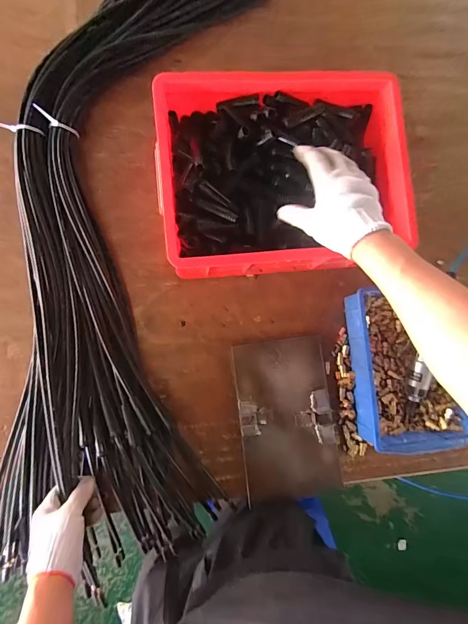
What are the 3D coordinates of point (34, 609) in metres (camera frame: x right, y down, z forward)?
(-0.235, 0.351, 0.414)

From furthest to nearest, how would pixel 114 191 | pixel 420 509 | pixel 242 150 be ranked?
pixel 420 509 > pixel 114 191 > pixel 242 150

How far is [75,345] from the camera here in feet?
1.99

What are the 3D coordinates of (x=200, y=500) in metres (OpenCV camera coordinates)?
(-0.060, 0.344, 0.642)

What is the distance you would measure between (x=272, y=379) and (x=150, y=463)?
263 mm

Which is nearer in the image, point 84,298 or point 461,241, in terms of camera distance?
point 84,298

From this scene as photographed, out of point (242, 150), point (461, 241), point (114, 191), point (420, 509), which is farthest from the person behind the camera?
point (420, 509)

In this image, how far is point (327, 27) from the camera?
772 mm

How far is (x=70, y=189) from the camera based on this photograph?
622mm

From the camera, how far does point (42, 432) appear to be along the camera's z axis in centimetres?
58.9

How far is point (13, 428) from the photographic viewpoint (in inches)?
24.01

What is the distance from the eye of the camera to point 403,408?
26.21 inches

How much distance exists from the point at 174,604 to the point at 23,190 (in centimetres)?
70.9

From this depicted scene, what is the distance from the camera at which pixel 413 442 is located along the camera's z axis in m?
0.61

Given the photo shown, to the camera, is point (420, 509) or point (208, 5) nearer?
point (208, 5)

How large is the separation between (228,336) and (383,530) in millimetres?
1354

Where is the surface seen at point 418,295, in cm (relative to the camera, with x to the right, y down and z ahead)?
(20.3, -1.8, 38.6)

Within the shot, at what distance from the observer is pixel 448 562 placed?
1.42 metres

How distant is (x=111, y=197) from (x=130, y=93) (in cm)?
22.0

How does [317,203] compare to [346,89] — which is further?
[346,89]

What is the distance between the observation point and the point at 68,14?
0.69m

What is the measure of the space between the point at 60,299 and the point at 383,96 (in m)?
0.67

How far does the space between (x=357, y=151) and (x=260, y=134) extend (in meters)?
0.17
